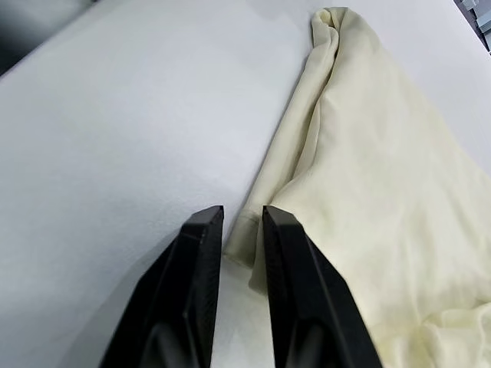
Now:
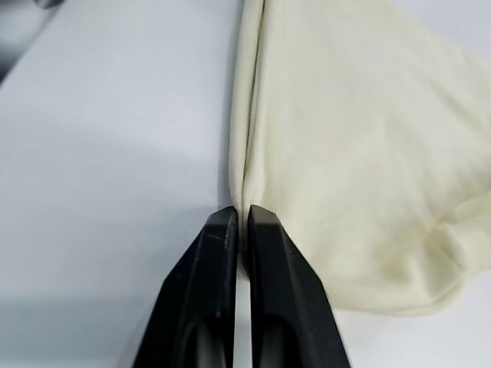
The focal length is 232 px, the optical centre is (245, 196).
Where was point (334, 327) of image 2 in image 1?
on the gripper
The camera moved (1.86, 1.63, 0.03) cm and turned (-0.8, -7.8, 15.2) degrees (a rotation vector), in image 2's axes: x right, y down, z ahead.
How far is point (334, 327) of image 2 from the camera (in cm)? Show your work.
Same point in image 1: it moves with the camera, so can't triangulate
Depth ≈ 5.5 cm
